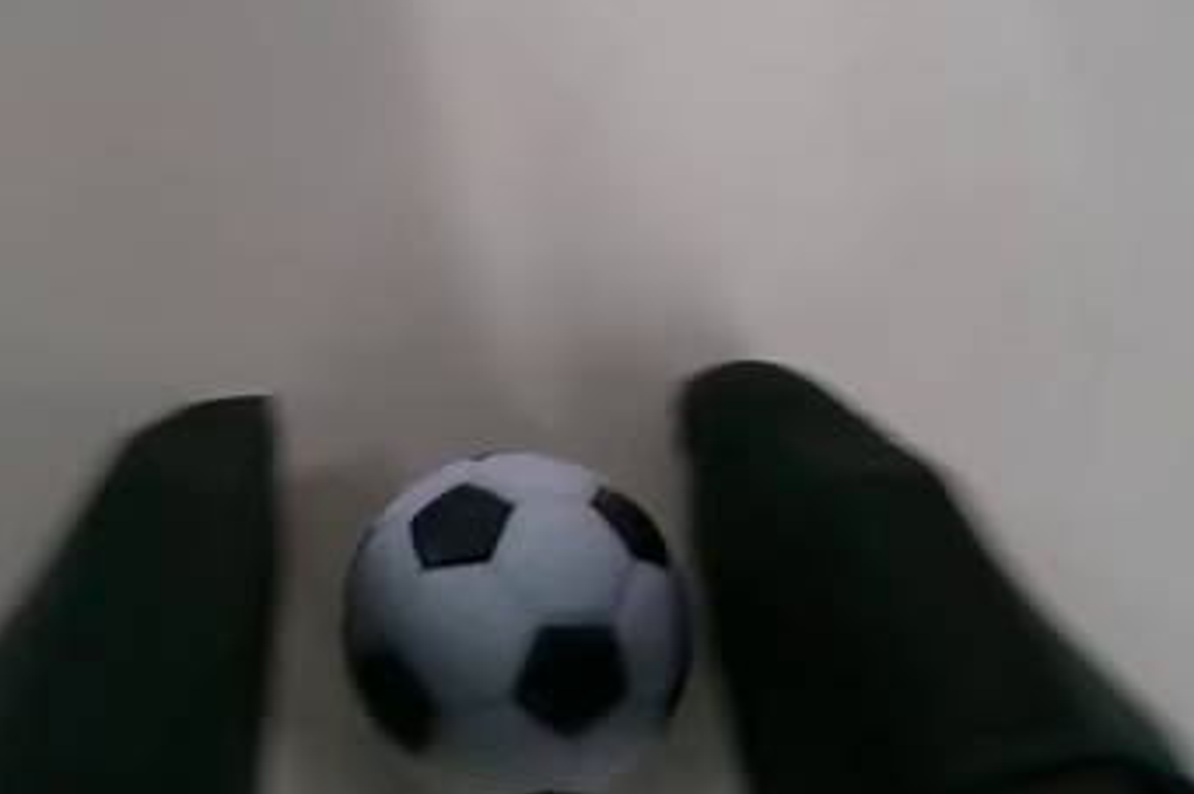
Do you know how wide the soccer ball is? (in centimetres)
2.2 cm
